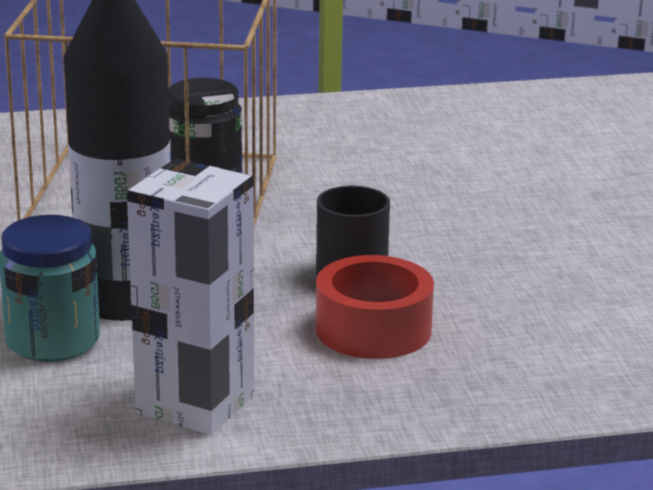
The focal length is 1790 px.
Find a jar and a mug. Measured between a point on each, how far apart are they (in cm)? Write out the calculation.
Jar: pixel (49, 287), depth ≈ 147.8 cm
Mug: pixel (351, 224), depth ≈ 160.3 cm
Gap across the image ≈ 25.7 cm
Depth gap = 160.3 - 147.8 = 12.5 cm
Straight-line distance = √(gap across the image² + depth gap²) = √(25.7² + 12.5²) = 28.6 cm
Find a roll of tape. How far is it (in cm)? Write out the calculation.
Location: (374, 320)
Edge pixels: (316, 307), (432, 307)
Size in pixels = 432 - 316 = 116 px
Actual size ≈ 10.0 cm
Depth = focal length × actual size / size in pixels = 1790 × 10.0 / 116 = 154.3 cm
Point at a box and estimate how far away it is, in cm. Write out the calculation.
Location: (192, 294)
Edge pixels: (190, 162), (191, 429)
Size in pixels = √((191 - 190)² + (429 - 162)²) = 267 px
Actual size ≈ 21.2 cm
Depth = focal length × actual size / size in pixels = 1790 × 21.2 / 267 = 142.1 cm
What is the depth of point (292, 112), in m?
2.03
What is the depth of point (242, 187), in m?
1.37
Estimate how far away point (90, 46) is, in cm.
148.3
